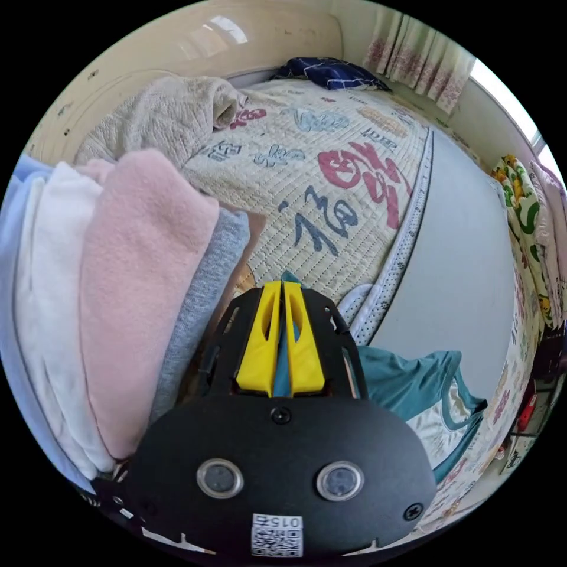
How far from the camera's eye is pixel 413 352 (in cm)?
17.0

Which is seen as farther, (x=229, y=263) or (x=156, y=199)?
(x=229, y=263)

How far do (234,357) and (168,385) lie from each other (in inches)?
4.83

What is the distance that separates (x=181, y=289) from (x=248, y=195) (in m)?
0.191

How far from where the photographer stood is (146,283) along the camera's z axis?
80mm

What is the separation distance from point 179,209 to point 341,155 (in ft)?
1.025

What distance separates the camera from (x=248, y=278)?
8.54 inches

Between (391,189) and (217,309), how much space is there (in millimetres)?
341

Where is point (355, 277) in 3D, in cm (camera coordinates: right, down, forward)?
(9.8, -1.2, 21.0)

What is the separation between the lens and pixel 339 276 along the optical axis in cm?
21.2

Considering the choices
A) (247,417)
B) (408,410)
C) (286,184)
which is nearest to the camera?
(247,417)

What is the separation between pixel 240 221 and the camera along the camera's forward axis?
14.6cm

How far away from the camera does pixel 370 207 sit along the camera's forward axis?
225 millimetres

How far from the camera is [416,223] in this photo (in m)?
0.214

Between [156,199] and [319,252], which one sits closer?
[156,199]

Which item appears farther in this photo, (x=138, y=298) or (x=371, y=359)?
(x=371, y=359)

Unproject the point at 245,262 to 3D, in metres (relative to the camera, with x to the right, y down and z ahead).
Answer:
(-0.043, -0.030, 0.197)

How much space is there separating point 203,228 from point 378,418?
13.7 cm

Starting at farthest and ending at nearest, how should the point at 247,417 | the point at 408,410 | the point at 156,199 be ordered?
the point at 408,410
the point at 156,199
the point at 247,417

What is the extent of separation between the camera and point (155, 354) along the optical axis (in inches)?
3.89

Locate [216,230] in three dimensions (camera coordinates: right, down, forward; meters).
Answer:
(-0.055, -0.047, 0.130)

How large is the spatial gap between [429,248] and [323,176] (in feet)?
0.681

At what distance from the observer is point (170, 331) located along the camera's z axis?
112 millimetres
